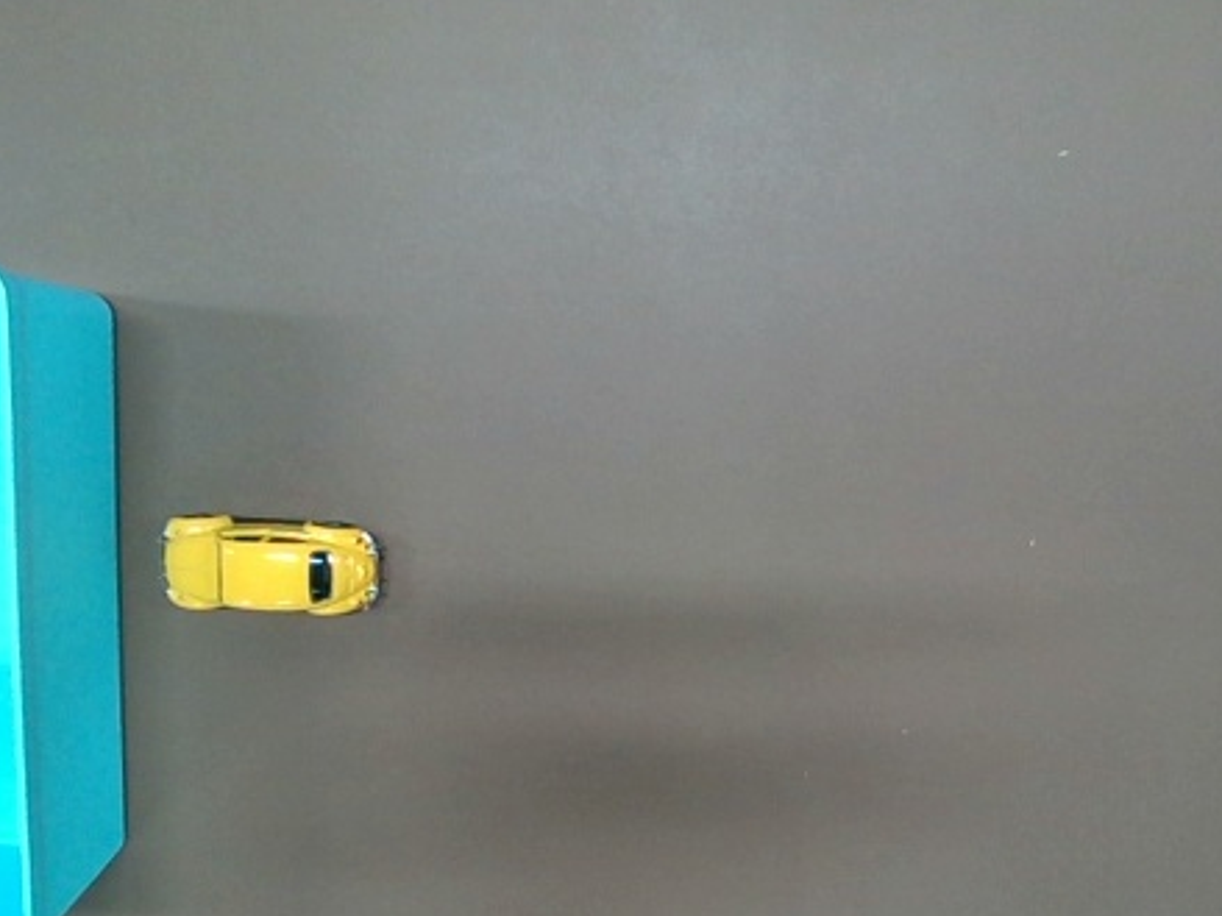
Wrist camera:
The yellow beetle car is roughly 4.4 cm across.
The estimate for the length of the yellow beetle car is 10.3 cm.
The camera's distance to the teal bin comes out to 49.9 cm.
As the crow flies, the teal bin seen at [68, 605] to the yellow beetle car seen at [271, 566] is 9.1 cm.
